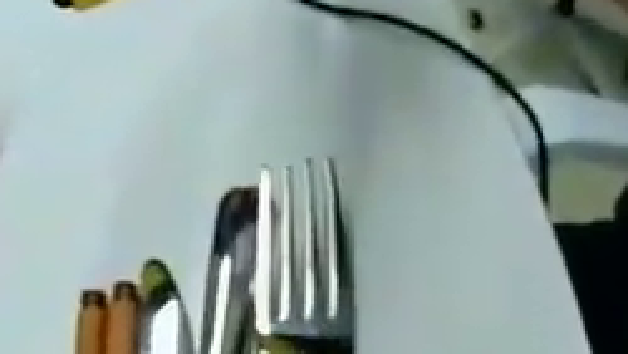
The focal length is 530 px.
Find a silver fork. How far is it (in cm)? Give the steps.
Position in the image: (302, 247)
Edge pixels: (254, 318), (352, 318)
Apparent size = 352 - 254 = 98 px
Actual size ≈ 2.7 cm
Depth = focal length × actual size / apparent size = 530 × 2.7 / 98 = 14.6 cm
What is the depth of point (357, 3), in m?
0.246
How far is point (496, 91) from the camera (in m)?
0.200
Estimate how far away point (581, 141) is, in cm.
31.3
